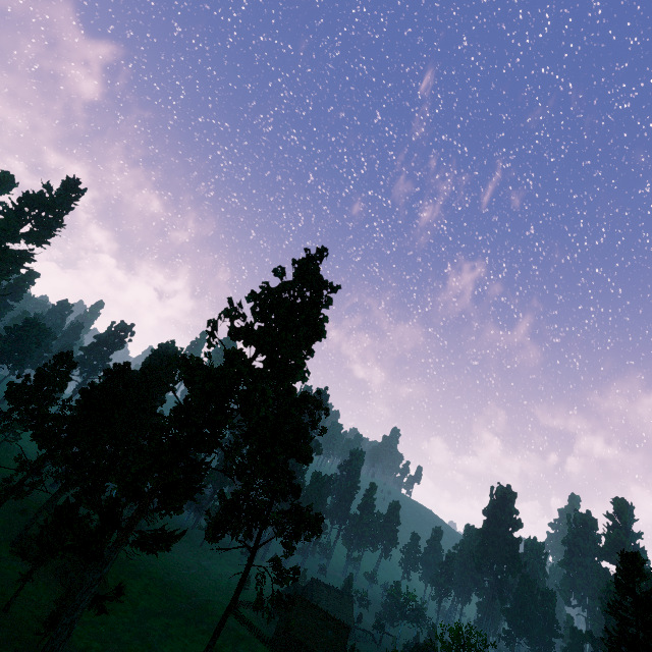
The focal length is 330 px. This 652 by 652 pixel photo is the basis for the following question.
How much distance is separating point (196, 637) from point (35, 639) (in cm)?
2367

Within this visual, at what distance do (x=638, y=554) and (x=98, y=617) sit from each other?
61.0 metres

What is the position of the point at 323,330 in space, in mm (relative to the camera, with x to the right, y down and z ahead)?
(-254, 457, 32500)

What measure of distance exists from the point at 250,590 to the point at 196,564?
1430cm

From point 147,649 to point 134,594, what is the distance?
14.8m

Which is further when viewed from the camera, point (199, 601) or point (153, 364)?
point (153, 364)

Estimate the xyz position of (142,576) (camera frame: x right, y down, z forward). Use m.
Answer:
(-32.77, 44.57, 58.09)

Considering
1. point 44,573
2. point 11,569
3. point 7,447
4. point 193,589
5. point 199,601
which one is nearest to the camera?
point 11,569

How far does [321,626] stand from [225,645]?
2268 cm

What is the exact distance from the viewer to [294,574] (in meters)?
29.7

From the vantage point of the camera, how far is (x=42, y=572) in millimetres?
44844

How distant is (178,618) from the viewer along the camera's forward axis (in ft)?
164

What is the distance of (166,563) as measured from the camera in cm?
6894

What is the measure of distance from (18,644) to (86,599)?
57.0 ft

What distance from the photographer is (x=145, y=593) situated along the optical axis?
53094 mm

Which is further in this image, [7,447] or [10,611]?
[7,447]

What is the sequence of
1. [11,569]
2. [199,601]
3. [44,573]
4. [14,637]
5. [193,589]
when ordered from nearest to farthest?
[14,637] → [11,569] → [44,573] → [199,601] → [193,589]

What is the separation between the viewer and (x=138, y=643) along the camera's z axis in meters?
39.6

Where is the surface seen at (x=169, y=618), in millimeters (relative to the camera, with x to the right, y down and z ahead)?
(-23490, 43995, 48969)

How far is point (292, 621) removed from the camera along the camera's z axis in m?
27.8

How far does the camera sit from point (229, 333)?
29.4m

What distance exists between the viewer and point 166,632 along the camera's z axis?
45.2 metres

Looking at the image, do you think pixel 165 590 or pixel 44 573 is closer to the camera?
pixel 44 573
